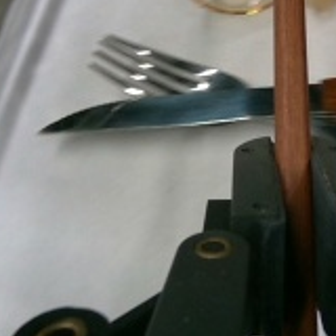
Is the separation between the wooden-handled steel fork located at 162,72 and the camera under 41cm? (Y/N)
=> Y
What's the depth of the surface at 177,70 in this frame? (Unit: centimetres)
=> It's 18.4cm away.
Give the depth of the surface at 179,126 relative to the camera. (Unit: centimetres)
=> The surface at 179,126 sits about 17.0cm away.
